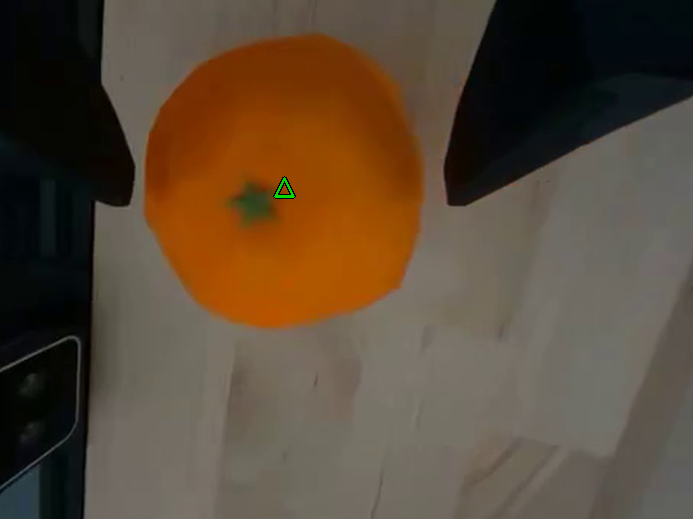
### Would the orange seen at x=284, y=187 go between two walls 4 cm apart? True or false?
False

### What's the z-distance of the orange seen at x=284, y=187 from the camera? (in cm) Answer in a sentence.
The depth of the orange seen at x=284, y=187 is 10.8 cm.

